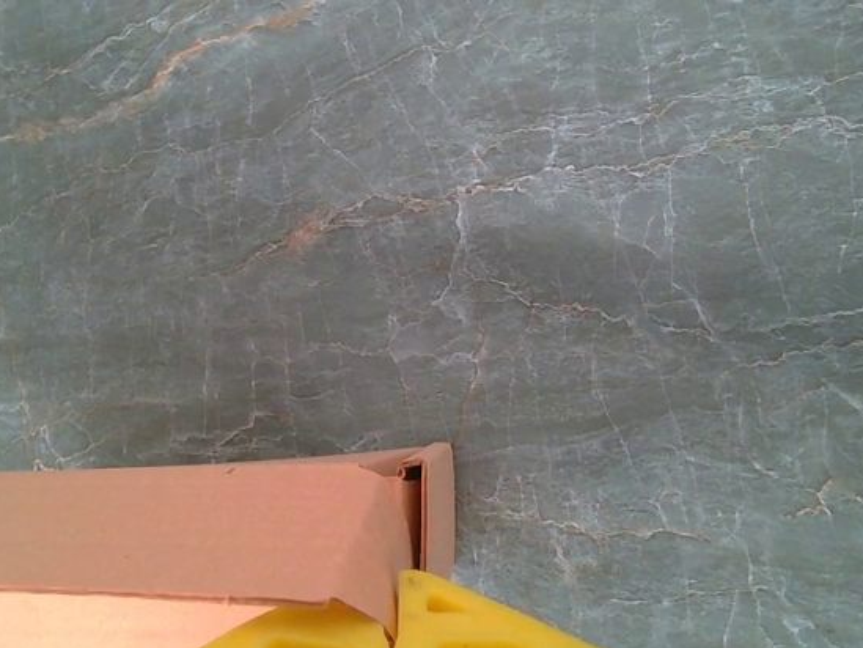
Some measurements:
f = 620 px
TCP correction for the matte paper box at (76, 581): 0.048 m to the left, 0.006 m up
